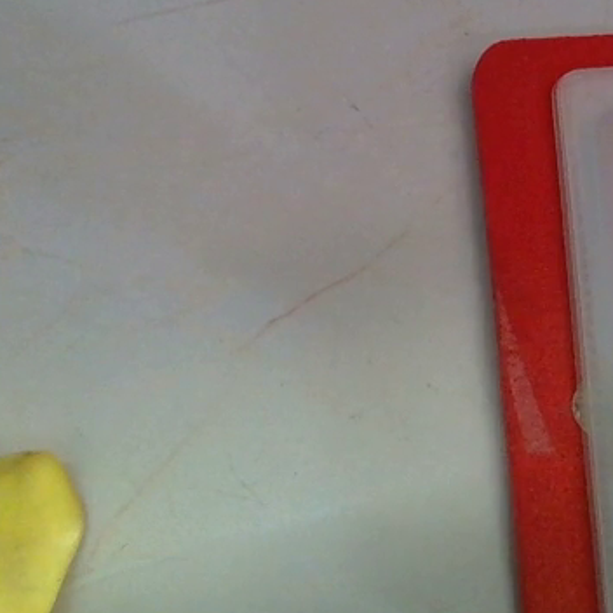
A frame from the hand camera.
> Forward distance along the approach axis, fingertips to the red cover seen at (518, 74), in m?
Looks like 0.034 meters.
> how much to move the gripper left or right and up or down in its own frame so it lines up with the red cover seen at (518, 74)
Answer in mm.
Move the gripper 18 millimeters to the right and 49 millimeters up.
